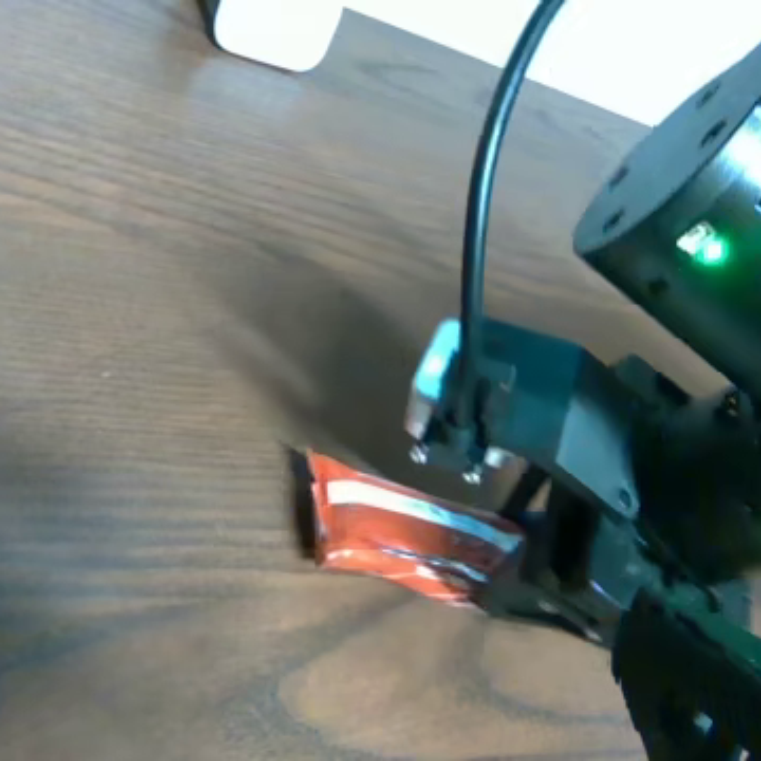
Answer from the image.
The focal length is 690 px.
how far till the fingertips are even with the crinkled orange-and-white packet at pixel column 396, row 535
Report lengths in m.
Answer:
About 0.164 m along the axis.
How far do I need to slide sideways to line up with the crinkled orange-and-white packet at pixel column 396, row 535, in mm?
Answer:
It comes to 48 mm right.
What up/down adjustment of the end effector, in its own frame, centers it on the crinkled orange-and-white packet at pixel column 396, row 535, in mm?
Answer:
Shift 116 mm down.
